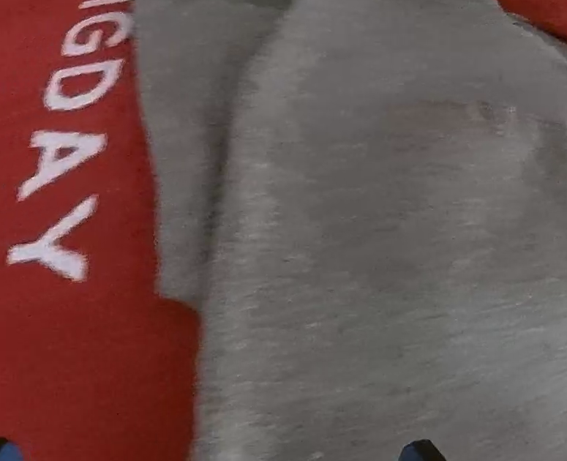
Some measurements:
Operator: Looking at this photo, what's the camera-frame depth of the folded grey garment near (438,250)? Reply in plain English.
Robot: The depth is 0.194 m.
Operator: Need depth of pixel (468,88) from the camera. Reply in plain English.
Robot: Close to 0.227 m.
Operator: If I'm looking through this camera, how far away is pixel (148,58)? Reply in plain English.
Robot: Maybe 0.200 m.
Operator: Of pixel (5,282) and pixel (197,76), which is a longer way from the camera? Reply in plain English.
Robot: Pixel (197,76) is farther.
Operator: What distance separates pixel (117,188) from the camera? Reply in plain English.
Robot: Depth: 0.189 m.
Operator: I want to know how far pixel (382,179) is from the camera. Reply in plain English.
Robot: Depth: 0.200 m.
